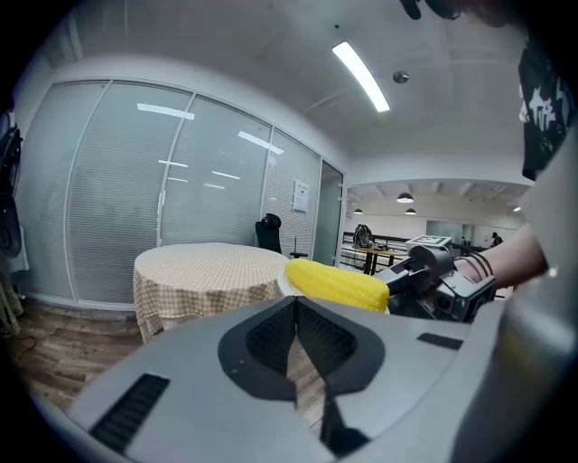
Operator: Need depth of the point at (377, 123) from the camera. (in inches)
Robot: 88.8 in
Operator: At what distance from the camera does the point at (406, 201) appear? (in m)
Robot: 3.145 m
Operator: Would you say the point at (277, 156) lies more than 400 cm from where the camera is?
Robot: No
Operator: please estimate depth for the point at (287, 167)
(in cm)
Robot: 186.7 cm
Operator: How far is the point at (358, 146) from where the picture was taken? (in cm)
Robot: 281.8 cm
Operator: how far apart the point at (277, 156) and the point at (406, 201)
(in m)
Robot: 3.763 m
